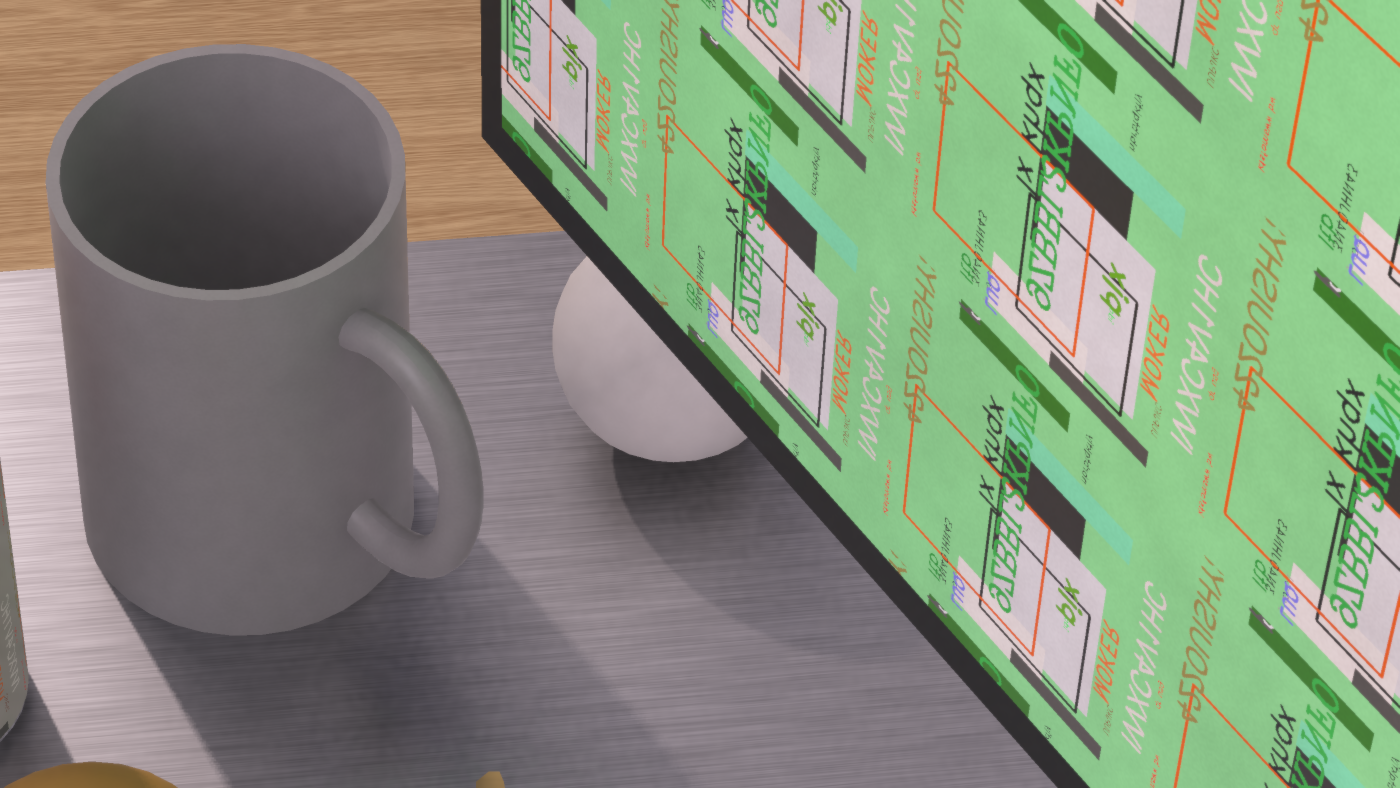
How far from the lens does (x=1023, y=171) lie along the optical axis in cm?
77.7

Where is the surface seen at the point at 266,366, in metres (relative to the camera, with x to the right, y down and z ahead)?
(-0.094, -0.006, 0.984)

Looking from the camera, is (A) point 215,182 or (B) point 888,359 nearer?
(B) point 888,359

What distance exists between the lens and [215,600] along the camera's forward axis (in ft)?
3.422

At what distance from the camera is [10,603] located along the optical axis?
100.4 cm

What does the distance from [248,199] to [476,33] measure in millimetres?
1144

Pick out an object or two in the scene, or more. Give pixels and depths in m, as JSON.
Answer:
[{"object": "mug", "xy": [253, 389], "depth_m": 0.989}]

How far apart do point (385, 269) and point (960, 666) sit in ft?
0.594

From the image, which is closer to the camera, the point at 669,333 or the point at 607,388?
the point at 669,333

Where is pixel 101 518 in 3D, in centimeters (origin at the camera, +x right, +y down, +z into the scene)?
(-13.8, 2.9, 104.5)

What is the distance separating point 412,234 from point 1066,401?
51.88 inches

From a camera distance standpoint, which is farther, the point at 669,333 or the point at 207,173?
the point at 207,173

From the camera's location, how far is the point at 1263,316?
0.729m

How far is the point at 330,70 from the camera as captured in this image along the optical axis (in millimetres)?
1014

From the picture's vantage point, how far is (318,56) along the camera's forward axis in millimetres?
2175

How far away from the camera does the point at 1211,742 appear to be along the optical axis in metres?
0.805

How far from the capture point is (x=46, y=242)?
208.8 cm

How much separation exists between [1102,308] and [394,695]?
1.031 ft
